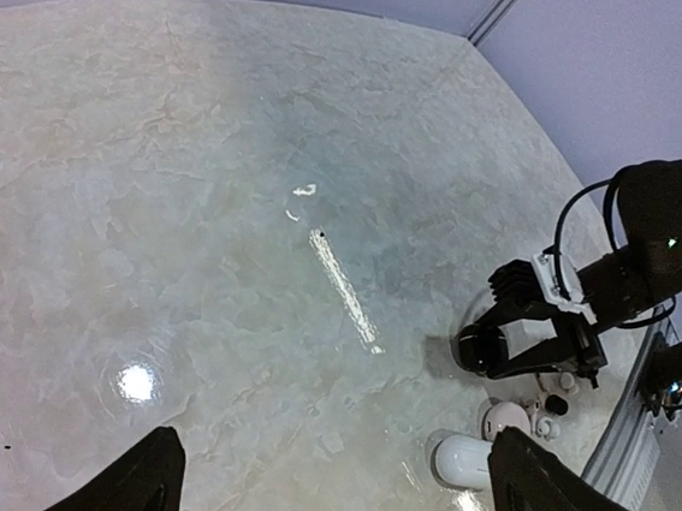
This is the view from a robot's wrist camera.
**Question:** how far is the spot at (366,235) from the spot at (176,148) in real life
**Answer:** 17.7 centimeters

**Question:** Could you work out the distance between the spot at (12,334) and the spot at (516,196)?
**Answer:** 57.3 centimeters

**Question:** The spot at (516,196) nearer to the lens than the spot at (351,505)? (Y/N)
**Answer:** N

